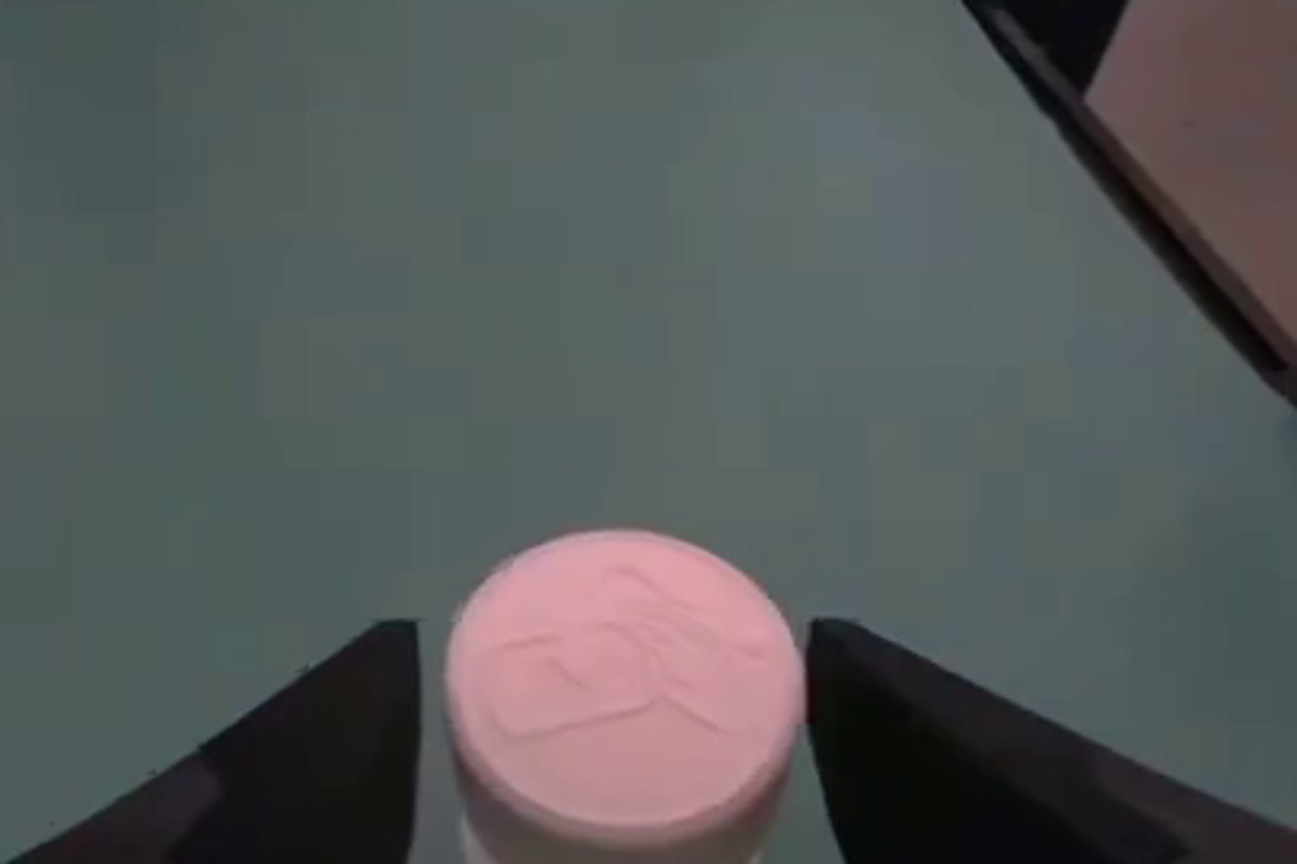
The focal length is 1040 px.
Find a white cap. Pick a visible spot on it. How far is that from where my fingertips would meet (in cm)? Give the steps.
Where the fingertips would meet: at (617, 671), depth ≈ 11.0 cm
White cap: at (623, 674), depth ≈ 9.1 cm
Forward = object depth − fingertip depth = 9.1 − 11.0 = -1.9 cm
Right of the fingertips ≈ -0.1 cm
Down from the fingertips ≈ -0.3 cm
Straight-line distance = √(forward² + right² + down²) = √((-1.9)² + (-0.1)² + (-0.3)²) = 1.9 cm
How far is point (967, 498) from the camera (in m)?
0.185
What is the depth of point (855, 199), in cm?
24.2
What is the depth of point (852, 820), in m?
0.094
